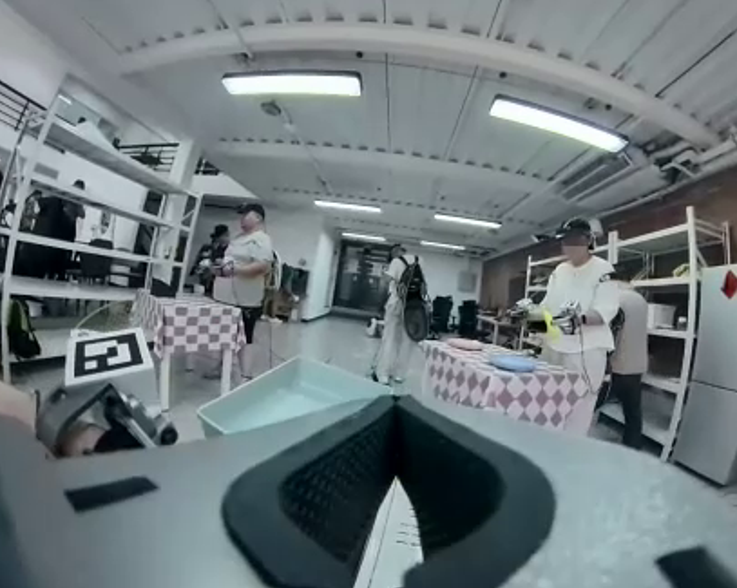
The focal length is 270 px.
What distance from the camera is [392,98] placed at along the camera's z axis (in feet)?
7.543

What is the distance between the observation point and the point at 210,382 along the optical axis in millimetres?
2451

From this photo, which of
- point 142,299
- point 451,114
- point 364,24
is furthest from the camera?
point 451,114

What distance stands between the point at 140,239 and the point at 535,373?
18.739ft

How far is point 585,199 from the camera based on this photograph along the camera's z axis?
2.919 meters

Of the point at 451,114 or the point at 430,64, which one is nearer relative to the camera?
the point at 430,64

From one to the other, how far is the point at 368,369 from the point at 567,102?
3.718 metres

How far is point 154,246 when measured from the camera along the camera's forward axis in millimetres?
3240

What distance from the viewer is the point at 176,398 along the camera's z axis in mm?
1997

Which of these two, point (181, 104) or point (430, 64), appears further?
point (181, 104)

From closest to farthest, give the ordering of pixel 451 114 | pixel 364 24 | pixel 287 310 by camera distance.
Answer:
pixel 364 24, pixel 451 114, pixel 287 310

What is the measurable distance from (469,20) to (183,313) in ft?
9.357

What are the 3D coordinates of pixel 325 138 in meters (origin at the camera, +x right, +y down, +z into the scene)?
(-0.618, -2.074, 3.317)

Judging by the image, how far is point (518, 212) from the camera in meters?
4.355

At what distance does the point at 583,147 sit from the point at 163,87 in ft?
16.183

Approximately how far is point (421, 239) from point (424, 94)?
3163mm

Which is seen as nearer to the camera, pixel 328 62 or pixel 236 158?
pixel 328 62

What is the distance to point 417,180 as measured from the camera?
408.7 centimetres

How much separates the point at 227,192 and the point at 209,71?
3222 millimetres

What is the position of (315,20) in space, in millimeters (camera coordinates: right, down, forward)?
(-449, -2016, 1463)

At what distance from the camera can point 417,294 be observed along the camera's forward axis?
10.867 feet

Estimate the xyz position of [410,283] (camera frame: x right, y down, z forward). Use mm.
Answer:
(509, -130, 3312)

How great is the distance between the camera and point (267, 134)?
11.142 feet
